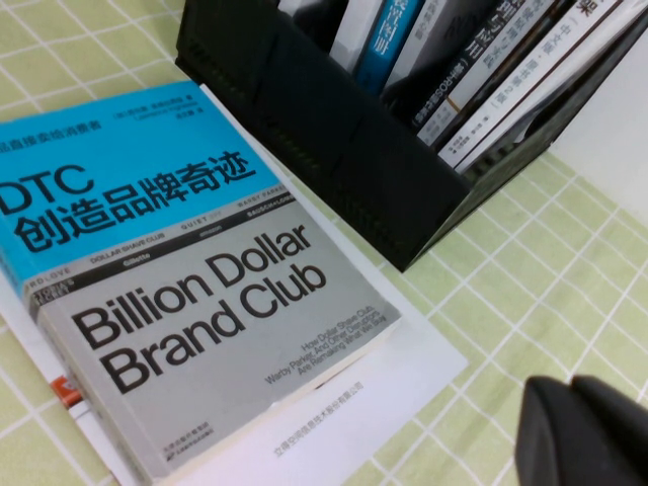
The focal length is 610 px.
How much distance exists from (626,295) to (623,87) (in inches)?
7.32

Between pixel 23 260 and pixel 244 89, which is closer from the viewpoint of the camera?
pixel 23 260

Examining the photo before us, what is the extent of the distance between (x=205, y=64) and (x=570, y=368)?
354 mm

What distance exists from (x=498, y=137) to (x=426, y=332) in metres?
0.136

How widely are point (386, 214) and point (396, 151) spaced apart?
5.1 centimetres

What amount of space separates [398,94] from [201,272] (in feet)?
0.640

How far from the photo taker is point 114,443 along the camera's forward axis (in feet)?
0.975

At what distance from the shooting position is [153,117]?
1.313 feet

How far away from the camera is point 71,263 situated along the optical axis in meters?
0.321

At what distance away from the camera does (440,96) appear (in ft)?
1.285

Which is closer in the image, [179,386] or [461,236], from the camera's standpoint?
[179,386]

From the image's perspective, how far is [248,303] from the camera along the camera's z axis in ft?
1.128

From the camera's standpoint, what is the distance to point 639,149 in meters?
0.564

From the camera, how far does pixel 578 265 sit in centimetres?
52.1

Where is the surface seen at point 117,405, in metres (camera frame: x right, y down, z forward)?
(-0.092, 0.072, 0.287)

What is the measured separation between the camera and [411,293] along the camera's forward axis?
0.436 m

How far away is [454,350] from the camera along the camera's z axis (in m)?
0.414

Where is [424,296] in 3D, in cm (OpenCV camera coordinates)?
(7.8, 3.3, 43.9)

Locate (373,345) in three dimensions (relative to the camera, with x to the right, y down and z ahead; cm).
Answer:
(3.5, 5.8, 37.2)

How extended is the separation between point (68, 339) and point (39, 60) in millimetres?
243

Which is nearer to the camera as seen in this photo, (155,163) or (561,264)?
(155,163)
